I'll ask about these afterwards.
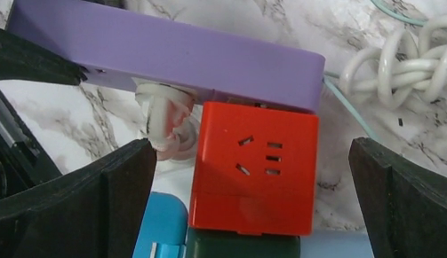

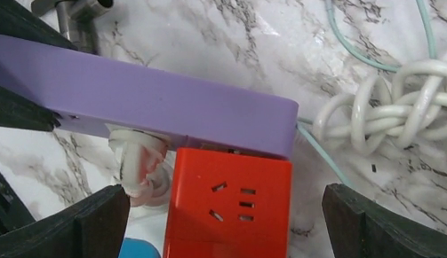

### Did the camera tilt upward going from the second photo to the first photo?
no

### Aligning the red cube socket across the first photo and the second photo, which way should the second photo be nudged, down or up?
up

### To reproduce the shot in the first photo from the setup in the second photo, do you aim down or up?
down

